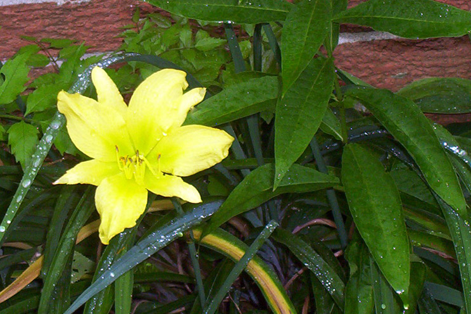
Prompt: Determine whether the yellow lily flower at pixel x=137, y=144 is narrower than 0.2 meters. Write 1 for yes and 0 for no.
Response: 1

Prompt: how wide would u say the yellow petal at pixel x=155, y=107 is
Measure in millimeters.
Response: Maybe 32 millimeters.

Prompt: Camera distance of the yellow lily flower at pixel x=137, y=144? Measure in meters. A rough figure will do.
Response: It's 0.64 meters away.

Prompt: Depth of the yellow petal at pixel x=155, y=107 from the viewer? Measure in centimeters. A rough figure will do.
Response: Looks like 64 centimeters.

